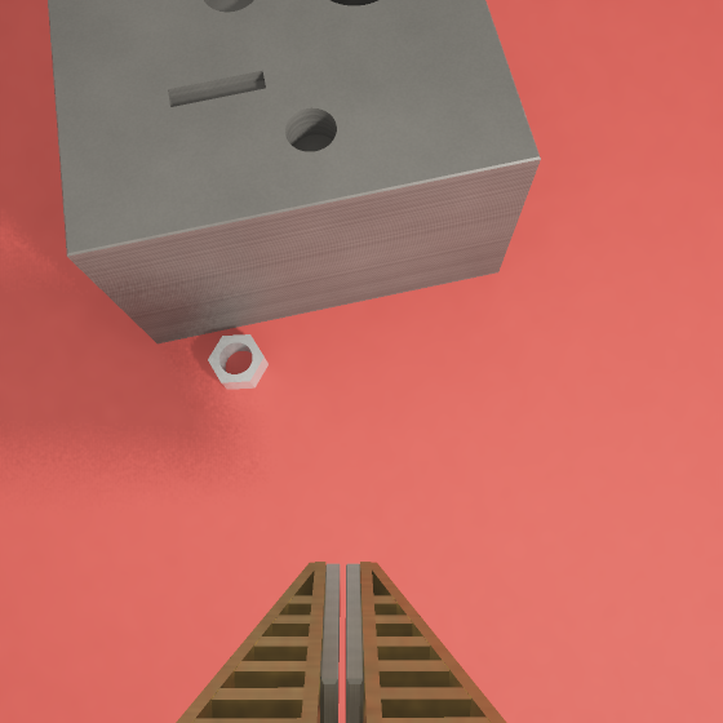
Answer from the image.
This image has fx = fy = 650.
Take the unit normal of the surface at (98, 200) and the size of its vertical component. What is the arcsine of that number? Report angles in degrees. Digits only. 90
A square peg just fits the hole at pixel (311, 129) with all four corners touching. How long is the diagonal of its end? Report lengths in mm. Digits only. 13
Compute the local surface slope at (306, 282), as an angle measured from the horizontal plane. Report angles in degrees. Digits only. 90
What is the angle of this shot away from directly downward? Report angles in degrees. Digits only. 18
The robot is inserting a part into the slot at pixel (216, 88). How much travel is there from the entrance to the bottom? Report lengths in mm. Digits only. 3
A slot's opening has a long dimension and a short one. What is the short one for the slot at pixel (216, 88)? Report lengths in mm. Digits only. 6
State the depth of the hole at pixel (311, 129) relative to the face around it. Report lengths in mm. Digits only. 11
